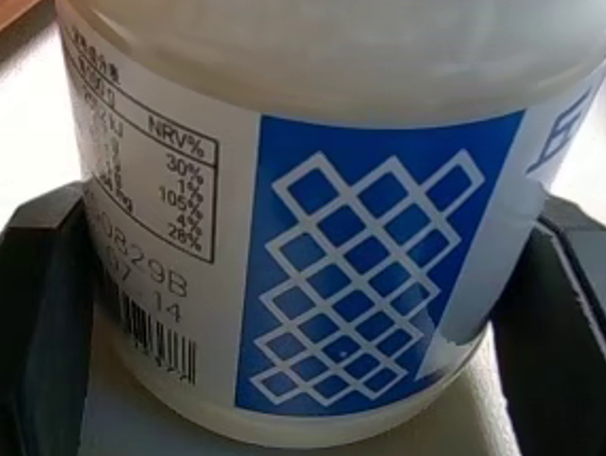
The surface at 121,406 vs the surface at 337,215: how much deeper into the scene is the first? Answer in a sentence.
Depth difference is 0.038 m.
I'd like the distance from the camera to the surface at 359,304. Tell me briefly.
Somewhere near 0.081 m.
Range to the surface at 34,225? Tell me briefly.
Somewhere near 0.091 m.
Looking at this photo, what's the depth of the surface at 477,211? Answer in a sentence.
It's about 0.074 m away.
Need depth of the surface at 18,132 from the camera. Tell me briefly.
Close to 0.133 m.
